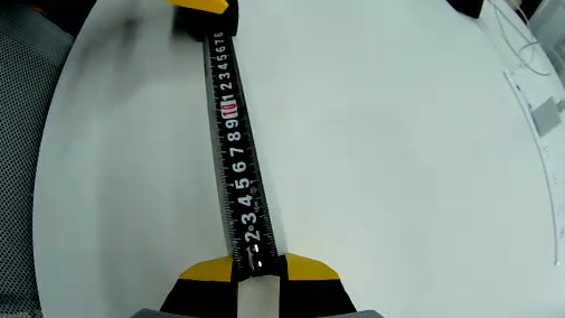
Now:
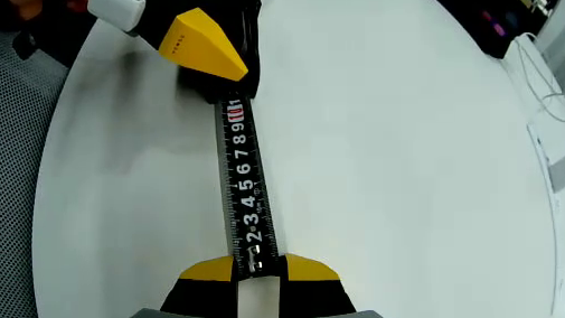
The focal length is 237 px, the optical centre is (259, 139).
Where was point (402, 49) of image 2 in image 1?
[371, 5]
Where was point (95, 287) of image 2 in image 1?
[90, 211]
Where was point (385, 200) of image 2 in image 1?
[356, 115]
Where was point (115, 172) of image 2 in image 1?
[116, 107]
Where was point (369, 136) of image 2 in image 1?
[338, 65]
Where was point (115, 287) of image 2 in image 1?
[109, 206]
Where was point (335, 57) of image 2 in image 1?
[307, 9]
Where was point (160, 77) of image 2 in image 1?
[157, 33]
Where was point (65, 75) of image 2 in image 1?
[69, 45]
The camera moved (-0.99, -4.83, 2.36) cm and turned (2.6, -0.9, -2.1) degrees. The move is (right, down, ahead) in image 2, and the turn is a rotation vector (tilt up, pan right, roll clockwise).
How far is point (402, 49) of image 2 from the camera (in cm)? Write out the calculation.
Same point in image 1: (371, 5)
Lens distortion: too large to triangulate
Depth by eye ≈ 20.5 cm
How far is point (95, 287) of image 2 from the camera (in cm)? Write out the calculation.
Same point in image 1: (90, 211)
Lens distortion: too large to triangulate
Depth by eye ≈ 11.1 cm
